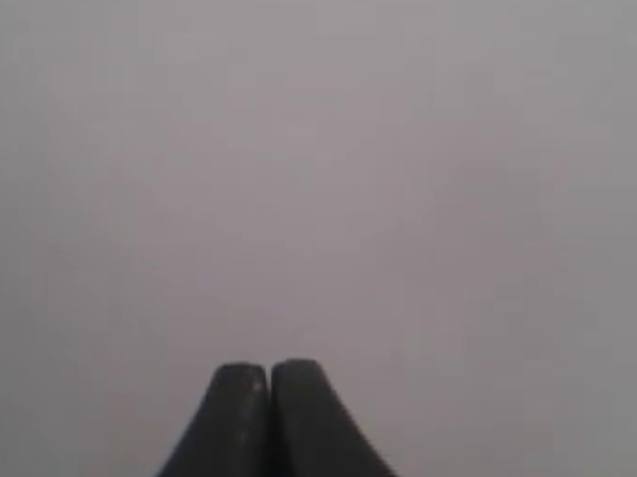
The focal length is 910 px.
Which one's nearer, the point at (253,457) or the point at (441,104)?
point at (253,457)
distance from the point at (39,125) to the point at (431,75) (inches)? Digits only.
6.3
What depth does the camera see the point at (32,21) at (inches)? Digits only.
13.7
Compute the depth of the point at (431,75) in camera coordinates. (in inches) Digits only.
14.8
